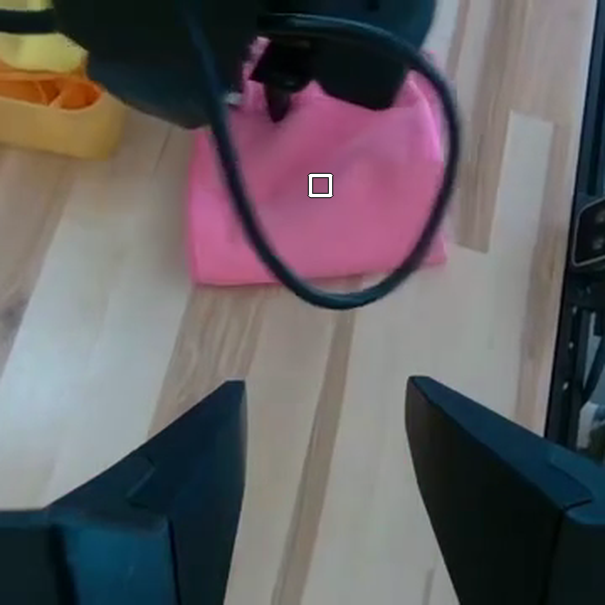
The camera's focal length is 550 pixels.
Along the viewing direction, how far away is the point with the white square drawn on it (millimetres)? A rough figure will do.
341
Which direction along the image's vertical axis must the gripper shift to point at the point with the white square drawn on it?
up
